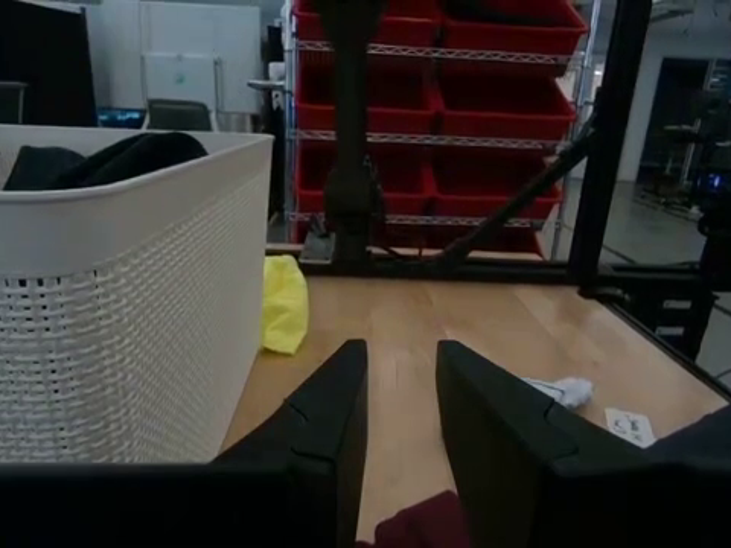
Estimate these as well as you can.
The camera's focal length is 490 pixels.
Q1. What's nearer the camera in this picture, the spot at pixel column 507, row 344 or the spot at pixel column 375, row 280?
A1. It looks like the spot at pixel column 507, row 344 is nearer.

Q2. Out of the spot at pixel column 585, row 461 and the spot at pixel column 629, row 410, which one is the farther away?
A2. The spot at pixel column 629, row 410.

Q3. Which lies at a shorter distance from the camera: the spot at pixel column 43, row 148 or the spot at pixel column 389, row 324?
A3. The spot at pixel column 43, row 148.

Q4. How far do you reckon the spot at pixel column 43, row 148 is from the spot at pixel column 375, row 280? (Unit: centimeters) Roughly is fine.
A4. My estimate is 48cm.

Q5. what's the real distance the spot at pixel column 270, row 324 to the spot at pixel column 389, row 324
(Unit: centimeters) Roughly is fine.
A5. Around 16cm, point to point.

